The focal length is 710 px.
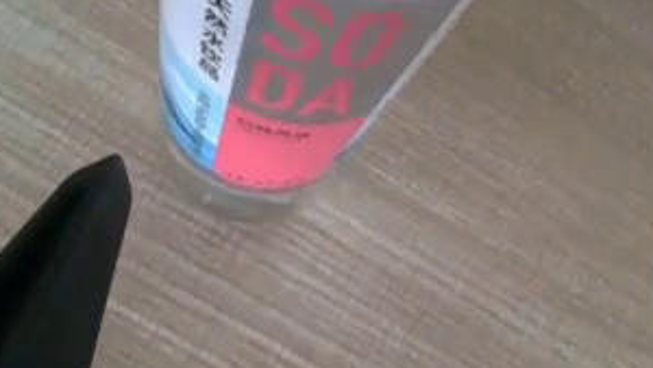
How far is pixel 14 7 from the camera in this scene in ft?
0.78

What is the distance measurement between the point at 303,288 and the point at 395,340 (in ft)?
0.12

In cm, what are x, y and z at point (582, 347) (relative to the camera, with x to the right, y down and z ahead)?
(9.2, 5.9, 25.0)

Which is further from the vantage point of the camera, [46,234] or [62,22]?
[62,22]

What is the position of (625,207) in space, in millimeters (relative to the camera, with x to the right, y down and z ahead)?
(115, 9, 268)

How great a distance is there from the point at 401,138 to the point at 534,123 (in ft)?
0.18

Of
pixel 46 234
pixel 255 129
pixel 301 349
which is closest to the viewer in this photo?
pixel 46 234

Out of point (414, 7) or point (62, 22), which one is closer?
point (414, 7)

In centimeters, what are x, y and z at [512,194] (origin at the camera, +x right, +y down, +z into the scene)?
(6.9, 0.4, 26.1)

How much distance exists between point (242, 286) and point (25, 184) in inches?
2.95

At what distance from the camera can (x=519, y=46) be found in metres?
0.28

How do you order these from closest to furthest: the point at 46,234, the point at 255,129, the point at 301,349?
the point at 46,234 → the point at 255,129 → the point at 301,349

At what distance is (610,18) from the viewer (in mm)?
290

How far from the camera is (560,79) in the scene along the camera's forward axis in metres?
0.28

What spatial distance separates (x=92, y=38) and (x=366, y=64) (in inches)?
5.79

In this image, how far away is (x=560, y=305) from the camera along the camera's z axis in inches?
9.95

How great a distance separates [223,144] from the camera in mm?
164

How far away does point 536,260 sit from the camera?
25.6 cm

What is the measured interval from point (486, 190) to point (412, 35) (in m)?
0.15

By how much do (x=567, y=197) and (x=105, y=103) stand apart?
0.17 meters

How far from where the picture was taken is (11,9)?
0.781 feet

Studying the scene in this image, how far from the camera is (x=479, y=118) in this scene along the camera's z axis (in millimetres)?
267

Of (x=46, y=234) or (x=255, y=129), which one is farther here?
(x=255, y=129)
